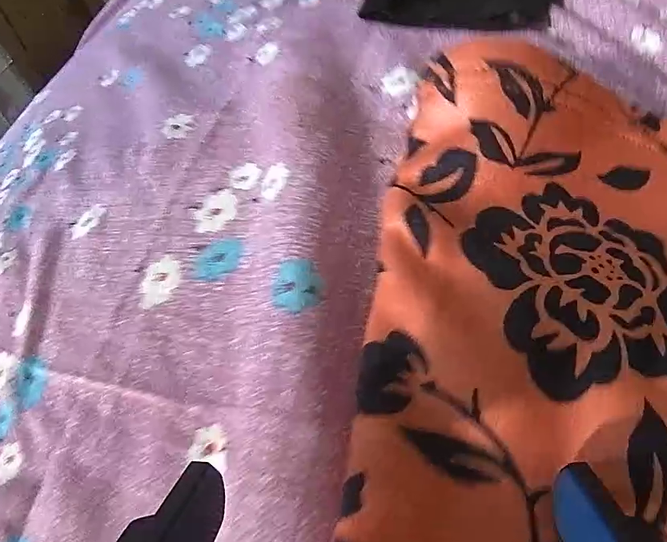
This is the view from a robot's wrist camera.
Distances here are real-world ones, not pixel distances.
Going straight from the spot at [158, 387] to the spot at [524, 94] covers 16.9 cm.
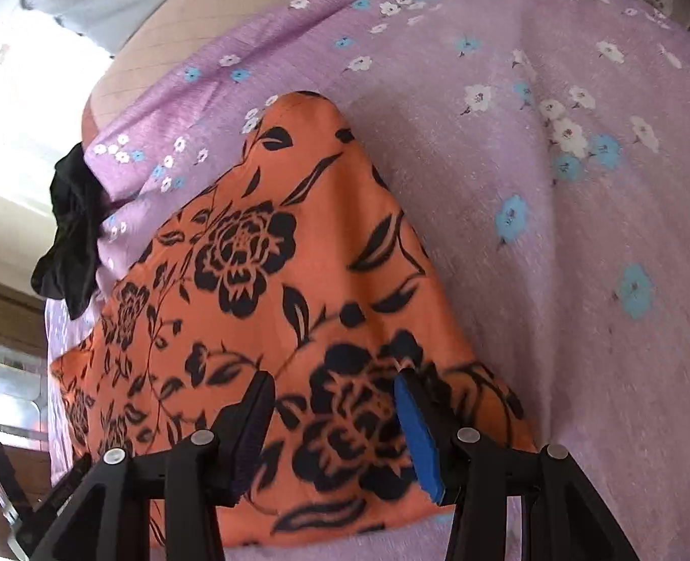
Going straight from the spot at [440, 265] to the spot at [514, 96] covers 12.2 cm.
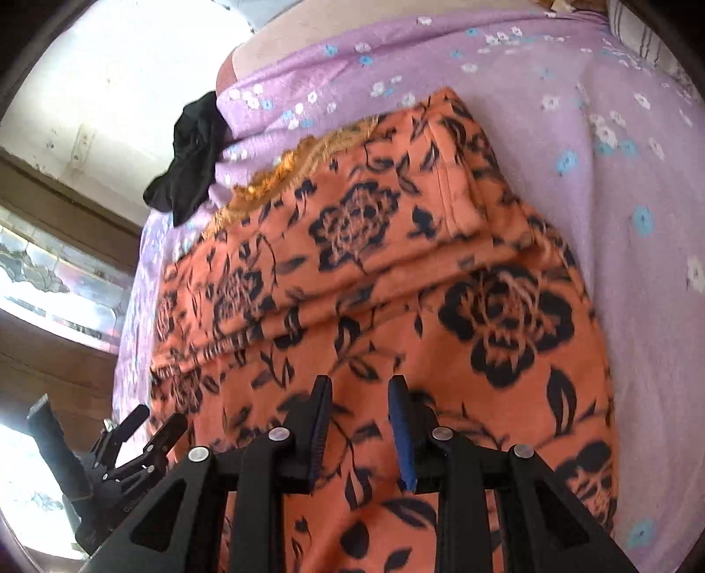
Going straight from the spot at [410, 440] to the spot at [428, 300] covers 8.8 cm.
